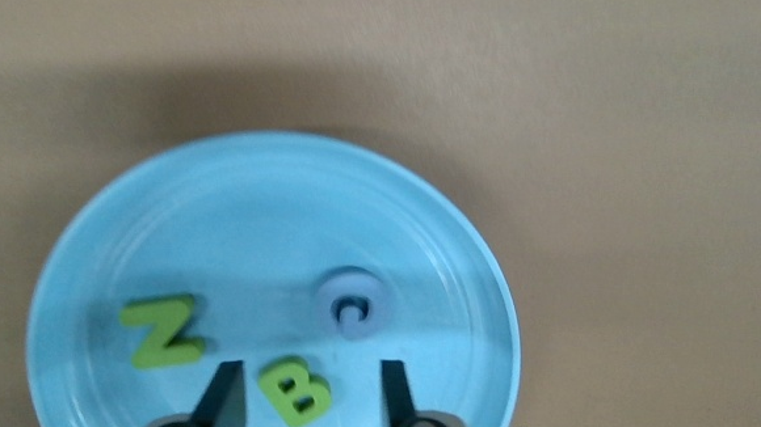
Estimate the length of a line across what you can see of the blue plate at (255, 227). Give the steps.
Actual size: about 19.4 cm
Edges: (29, 323), (516, 323)
Apparent size = 516 - 29 = 487 px
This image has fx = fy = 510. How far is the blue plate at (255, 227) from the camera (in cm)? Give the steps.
Depth = focal length * actual size / apparent size = 510 * 19.4 / 487 = 20.3 cm
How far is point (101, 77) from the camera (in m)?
0.205
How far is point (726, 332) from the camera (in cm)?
23.6
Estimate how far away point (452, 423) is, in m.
0.127
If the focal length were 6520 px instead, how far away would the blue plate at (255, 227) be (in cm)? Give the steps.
Depth = focal length * actual size / apparent size = 6520 * 19.4 / 487 = 259.7 cm
